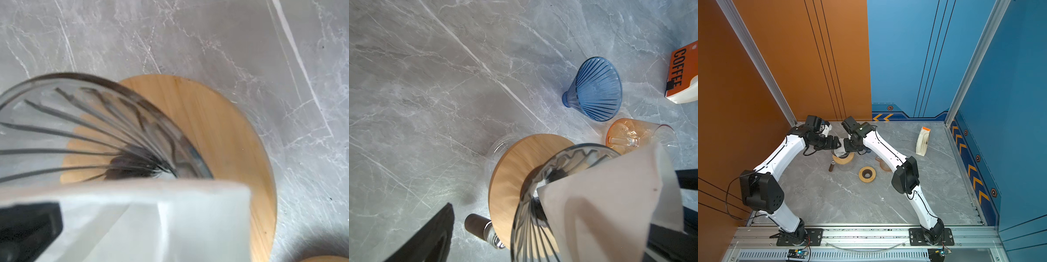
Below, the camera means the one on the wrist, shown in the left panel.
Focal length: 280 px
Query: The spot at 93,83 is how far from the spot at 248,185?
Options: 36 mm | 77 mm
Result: 77 mm
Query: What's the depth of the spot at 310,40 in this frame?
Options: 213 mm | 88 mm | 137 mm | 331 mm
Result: 213 mm
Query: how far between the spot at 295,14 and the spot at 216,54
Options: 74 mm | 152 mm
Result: 74 mm
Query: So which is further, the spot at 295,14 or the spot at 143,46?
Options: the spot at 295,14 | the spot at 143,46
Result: the spot at 143,46
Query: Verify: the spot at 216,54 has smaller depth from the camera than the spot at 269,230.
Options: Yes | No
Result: No
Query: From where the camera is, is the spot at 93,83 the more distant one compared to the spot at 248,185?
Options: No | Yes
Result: No
